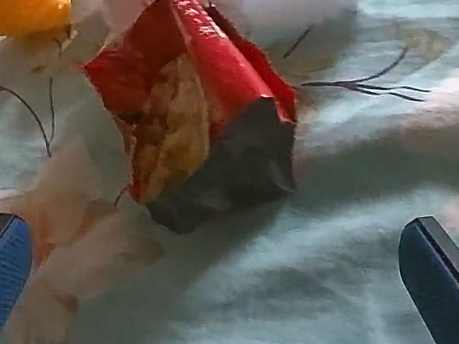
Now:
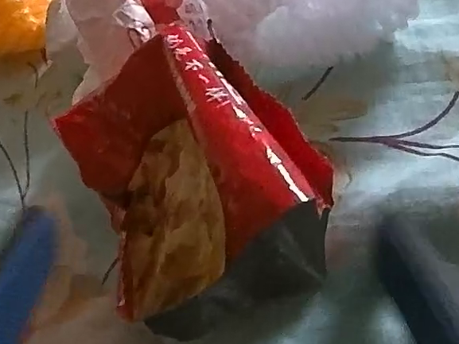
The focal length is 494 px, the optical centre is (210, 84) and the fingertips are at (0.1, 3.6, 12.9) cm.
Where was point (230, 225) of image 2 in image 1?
[213, 122]
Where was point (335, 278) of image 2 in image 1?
[301, 188]
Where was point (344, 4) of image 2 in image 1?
out of view
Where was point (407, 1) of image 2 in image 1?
out of view
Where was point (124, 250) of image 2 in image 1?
[134, 156]
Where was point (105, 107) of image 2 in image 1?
[123, 50]
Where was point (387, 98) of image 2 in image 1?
[348, 54]
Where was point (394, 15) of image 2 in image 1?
out of view
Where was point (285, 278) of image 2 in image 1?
[261, 189]
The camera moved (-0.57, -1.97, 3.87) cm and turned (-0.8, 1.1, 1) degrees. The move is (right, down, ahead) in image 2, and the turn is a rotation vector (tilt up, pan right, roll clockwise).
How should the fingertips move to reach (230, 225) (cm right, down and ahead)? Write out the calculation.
Same point in image 1: (213, 122)
Lens distortion: small
With the camera's turn undone = (213, 122) rotated by (0.8, -1.1, -1) degrees = (204, 115)
Shift in y = 115 - 225 = -110 px
Pixels from centre = 115 - 84 = 31 px
Depth = (focal length · move down - pixels from centre · move ahead) / shift = (494 · (-1.97) - 31 · 3.87) / (-110) = (-973.18 - 119.97) / (-110) = -1093.15 / (-110) = 9.9 cm
Right of the camera = (x - centre x) · depth / focal length = (230 - 210) · 9.9 / 494 = 0.4 cm
Down from the camera = (y - centre y) · depth / focal length = (225 - 84) · 9.9 / 494 = 2.8 cm
Offset = (right, down, depth) - fingertips = (0.4, 2.8, 9.9) - (0.1, 3.6, 12.9) = (0.3, -0.8, -3.0) cm
Between the fingers? maybe
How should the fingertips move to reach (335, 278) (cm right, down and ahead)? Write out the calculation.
Same point in image 1: (301, 188)
Lens distortion: too large to triangulate
Depth by eye ≈ 12.0 cm
Right of the camera ≈ 3.3 cm
Down from the camera ≈ 5.1 cm
Offset = (right, down, depth) - fingertips = (3.3, 5.1, 12.0) - (0.1, 3.6, 12.9) = (3.2, 1.5, -0.9) cm
Between the fingers? maybe
